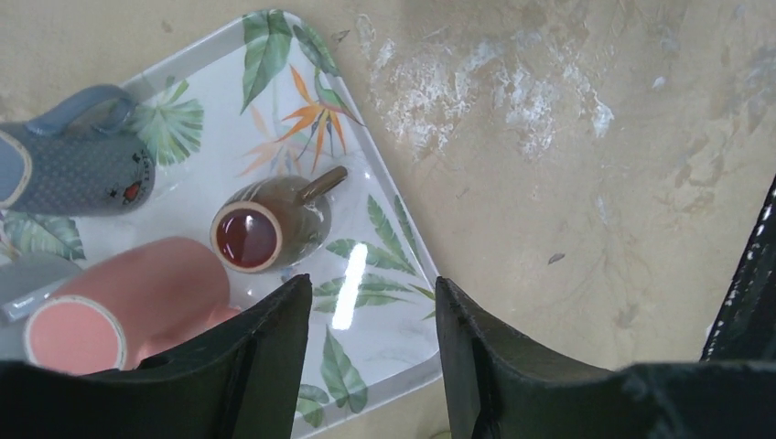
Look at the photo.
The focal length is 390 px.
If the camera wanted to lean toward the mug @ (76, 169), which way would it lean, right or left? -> left
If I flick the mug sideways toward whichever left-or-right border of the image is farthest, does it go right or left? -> right
